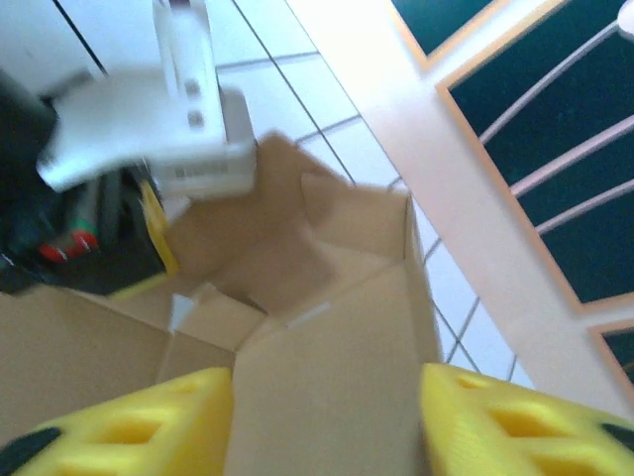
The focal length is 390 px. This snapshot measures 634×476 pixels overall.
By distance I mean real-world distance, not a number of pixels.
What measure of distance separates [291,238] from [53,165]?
4.57 inches

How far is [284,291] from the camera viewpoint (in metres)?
0.24

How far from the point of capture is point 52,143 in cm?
14.9

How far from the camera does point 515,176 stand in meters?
0.45

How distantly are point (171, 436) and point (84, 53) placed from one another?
1.116ft

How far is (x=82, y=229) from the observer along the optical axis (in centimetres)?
14.3

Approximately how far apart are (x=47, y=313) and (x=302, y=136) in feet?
0.98

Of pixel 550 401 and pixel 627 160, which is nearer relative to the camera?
pixel 550 401

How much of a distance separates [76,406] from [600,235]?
1.662ft

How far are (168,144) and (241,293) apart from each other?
0.441 ft

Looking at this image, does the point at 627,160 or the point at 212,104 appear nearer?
the point at 212,104

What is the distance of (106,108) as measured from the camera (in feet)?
0.50

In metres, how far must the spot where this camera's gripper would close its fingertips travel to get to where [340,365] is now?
0.11

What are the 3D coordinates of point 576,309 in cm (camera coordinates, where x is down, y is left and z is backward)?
(8.3, -32.0, -47.8)

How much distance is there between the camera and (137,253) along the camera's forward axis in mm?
184

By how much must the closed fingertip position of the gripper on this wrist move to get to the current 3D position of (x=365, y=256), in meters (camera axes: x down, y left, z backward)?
(-0.027, -0.023, -0.111)

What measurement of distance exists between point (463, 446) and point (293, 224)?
0.16 metres

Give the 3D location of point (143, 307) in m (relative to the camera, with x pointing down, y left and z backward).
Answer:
(0.043, 0.112, -0.252)

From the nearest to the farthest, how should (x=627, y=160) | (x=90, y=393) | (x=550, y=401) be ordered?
1. (x=550, y=401)
2. (x=90, y=393)
3. (x=627, y=160)

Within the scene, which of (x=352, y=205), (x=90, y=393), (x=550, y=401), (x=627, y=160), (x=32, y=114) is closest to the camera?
(x=550, y=401)

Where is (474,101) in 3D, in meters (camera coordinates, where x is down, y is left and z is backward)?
(-0.161, -0.180, -0.445)

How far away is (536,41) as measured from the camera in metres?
0.39

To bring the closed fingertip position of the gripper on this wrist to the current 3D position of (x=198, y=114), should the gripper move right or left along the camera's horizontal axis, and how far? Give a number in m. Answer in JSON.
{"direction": "left", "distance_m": 0.046}

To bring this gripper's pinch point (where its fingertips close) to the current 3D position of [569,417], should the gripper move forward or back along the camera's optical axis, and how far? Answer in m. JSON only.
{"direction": "back", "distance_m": 0.029}

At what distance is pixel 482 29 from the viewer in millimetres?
411

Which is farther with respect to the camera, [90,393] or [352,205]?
[90,393]

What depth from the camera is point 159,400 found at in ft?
0.24
